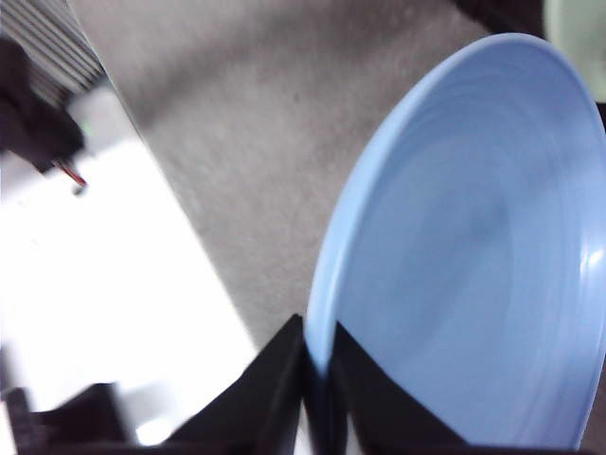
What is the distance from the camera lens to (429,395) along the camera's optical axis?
166 mm

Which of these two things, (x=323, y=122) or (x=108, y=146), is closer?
(x=323, y=122)

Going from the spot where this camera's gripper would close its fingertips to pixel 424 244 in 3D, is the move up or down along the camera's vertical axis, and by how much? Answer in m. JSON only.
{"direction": "up", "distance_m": 0.023}

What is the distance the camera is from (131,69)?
47.9 centimetres

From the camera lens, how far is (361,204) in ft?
0.354

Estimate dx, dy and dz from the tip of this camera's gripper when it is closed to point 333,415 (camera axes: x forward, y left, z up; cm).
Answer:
(-2.6, -0.4, -1.4)

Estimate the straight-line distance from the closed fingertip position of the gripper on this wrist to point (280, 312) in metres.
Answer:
0.229

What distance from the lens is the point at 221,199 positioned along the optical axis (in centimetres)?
39.6

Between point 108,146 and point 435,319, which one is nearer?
point 435,319

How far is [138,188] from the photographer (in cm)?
42.5

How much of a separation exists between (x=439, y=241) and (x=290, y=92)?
293 mm

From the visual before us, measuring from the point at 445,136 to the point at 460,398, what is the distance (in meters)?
0.107

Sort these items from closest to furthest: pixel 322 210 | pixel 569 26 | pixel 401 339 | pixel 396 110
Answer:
1. pixel 396 110
2. pixel 401 339
3. pixel 569 26
4. pixel 322 210

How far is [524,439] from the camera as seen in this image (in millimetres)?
190

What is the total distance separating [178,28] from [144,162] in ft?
0.545

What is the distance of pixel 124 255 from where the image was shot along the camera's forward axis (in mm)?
404

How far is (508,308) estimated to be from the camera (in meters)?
0.192

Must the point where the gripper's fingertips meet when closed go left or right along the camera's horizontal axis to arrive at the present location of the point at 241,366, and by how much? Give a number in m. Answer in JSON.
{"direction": "left", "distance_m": 0.056}

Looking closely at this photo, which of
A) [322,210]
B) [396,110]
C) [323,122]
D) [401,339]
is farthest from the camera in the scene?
[323,122]

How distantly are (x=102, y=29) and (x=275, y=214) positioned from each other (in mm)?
342

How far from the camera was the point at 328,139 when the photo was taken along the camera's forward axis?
15.22 inches

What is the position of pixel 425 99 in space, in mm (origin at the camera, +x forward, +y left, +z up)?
(136, -36, 40)

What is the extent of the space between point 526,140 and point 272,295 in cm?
23.0

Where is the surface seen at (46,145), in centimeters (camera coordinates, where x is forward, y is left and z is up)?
(42.8, 26.3, 8.0)

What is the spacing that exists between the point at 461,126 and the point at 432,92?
32 mm

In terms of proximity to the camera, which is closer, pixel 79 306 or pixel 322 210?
pixel 322 210

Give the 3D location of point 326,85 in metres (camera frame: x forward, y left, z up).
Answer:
(0.408, -0.015, 0.134)
